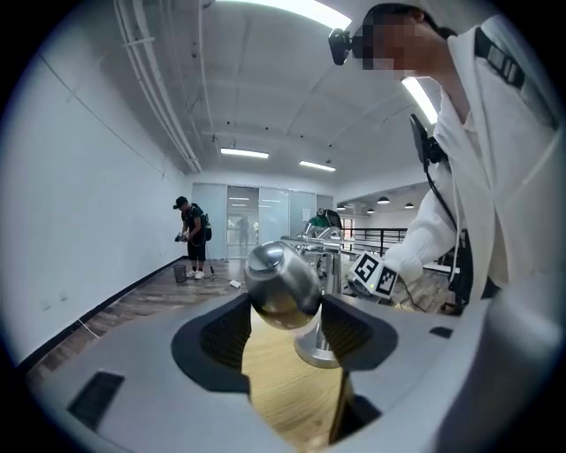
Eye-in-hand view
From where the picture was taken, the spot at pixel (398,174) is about 119 inches away.
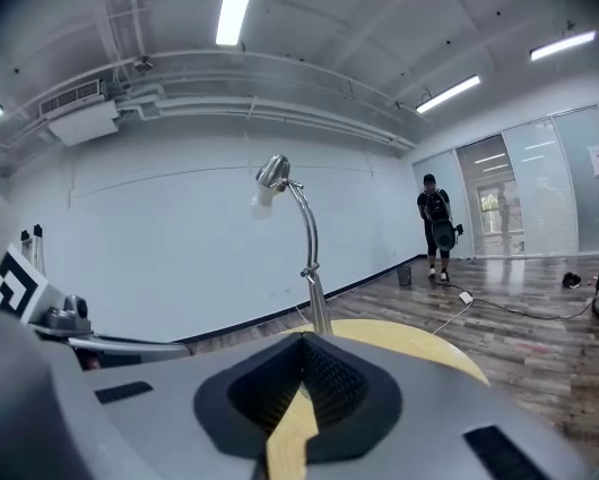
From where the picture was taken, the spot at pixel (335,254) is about 109 inches away.
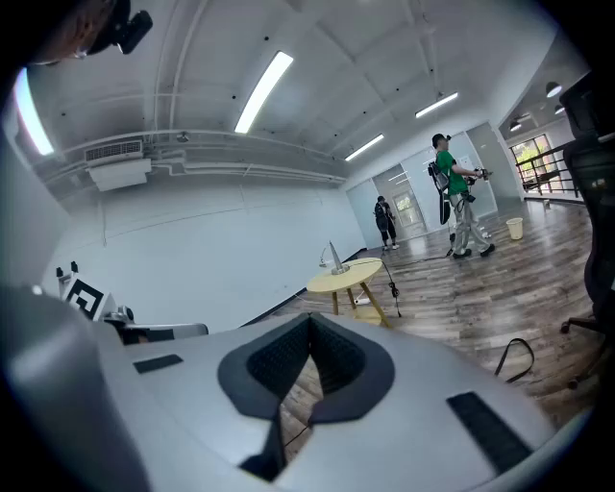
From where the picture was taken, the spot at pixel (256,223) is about 117 inches away.
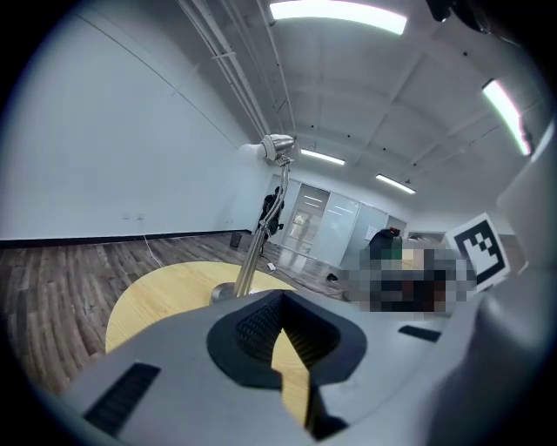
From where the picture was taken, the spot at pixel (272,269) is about 93 inches away.
